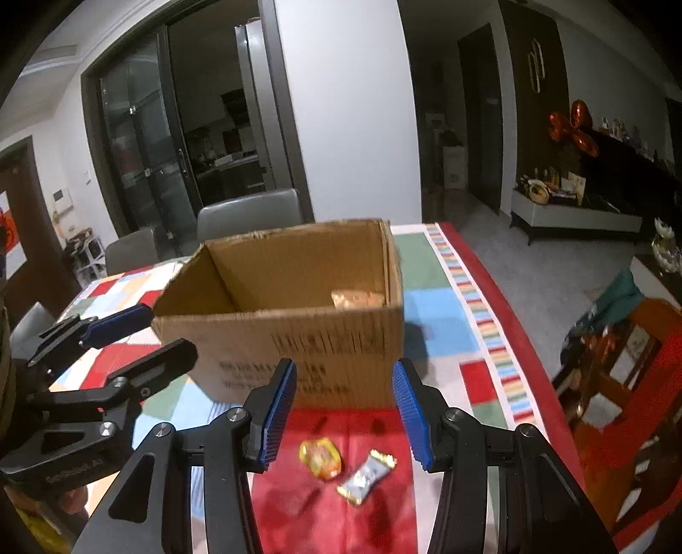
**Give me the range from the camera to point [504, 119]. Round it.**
Close to 1.69 meters.

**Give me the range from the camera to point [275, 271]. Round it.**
Close to 0.32 meters.

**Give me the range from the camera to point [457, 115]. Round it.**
Close to 2.57 meters.

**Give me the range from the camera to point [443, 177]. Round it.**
Close to 3.02 meters.

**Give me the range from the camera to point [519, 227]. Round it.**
Close to 2.00 meters.

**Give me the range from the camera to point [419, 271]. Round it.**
Close to 0.45 meters.

